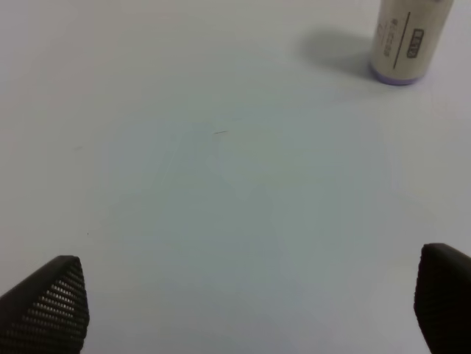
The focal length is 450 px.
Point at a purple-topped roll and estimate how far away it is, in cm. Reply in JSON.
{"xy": [403, 44], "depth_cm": 44.2}
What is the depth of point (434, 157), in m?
0.433
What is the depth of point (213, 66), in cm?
51.5
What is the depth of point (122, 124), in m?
0.472
